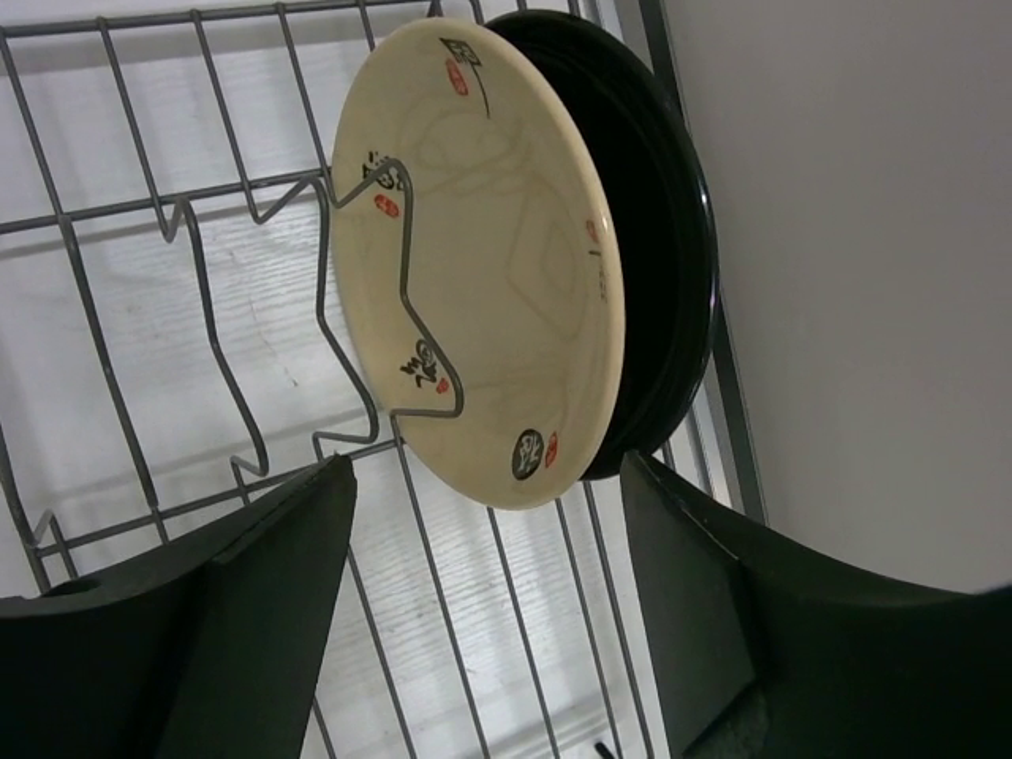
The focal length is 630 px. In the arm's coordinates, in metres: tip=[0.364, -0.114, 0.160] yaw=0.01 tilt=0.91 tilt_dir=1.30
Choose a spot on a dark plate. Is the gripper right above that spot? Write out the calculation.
Dark plate: pixel (671, 237)
Where the gripper would land: (412, 430)
Gap right in the picture ≈ 0.048 m
Gap up in the picture ≈ 0.056 m
Picture right, in the arm's axes = (cos(yaw), sin(yaw)) = (cos(0.01), sin(0.01)) = (1.000, 0.010)
Picture up, in the arm's axes = (-sin(yaw), cos(yaw)) = (-0.010, 1.000)
Move = gap right · picture right + gap up · picture up = 0.048 · (1.000, 0.010) + 0.056 · (-0.010, 1.000) = (0.047, 0.056) m
New position = tip + move = (0.364, -0.114) + (0.047, 0.056) = (0.411, -0.058) m
Distance to move = √(0.047² + 0.056²) = 0.073 m
Lined up (within 0.02 m)? 0.073 ≥ 0.02, so no
